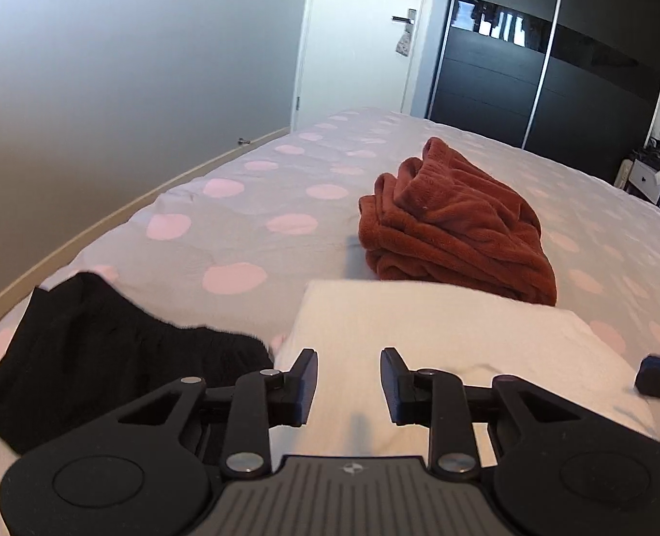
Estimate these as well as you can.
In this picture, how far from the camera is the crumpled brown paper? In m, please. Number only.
Crumpled brown paper not visible
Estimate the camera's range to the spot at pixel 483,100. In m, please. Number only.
2.08
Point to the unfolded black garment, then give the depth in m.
84,350, 0.26 meters
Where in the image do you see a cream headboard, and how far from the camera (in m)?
Not visible
